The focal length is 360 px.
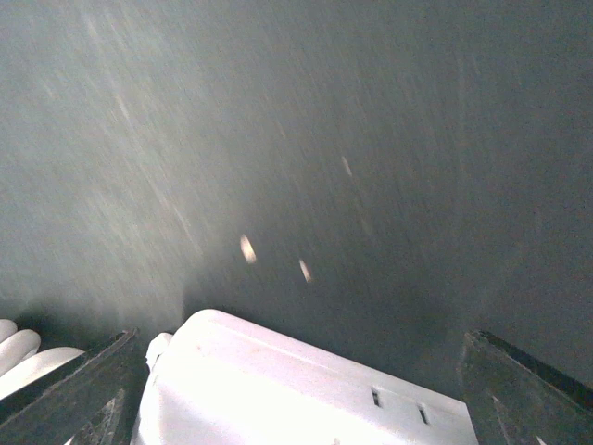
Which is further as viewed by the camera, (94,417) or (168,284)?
(168,284)

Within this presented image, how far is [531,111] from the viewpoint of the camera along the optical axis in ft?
0.302

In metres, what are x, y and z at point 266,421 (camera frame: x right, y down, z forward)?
(-0.006, 0.046, 0.084)

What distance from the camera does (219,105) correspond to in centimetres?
9.9

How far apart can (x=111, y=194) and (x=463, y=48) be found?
10.4cm

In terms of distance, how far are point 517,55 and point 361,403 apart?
9.5 cm

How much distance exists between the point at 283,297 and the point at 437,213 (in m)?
0.050

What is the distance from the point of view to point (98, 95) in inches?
3.97

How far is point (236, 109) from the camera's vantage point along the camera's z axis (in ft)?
0.323

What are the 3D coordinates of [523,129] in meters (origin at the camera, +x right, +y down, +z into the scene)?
(0.060, -0.024, 0.093)

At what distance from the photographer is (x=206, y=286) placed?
0.360 feet

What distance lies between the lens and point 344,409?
3.38 inches

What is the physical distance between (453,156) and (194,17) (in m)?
0.078

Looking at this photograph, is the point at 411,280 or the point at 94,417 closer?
the point at 94,417

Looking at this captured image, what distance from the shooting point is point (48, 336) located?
4.65 inches

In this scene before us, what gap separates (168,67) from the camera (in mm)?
98

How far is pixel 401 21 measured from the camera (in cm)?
9.0

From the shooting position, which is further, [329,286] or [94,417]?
[329,286]

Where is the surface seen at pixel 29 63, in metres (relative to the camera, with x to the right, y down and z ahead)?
(-0.074, -0.045, 0.100)

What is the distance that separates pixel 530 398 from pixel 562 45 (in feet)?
0.271

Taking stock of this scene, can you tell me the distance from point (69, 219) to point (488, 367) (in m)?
0.121
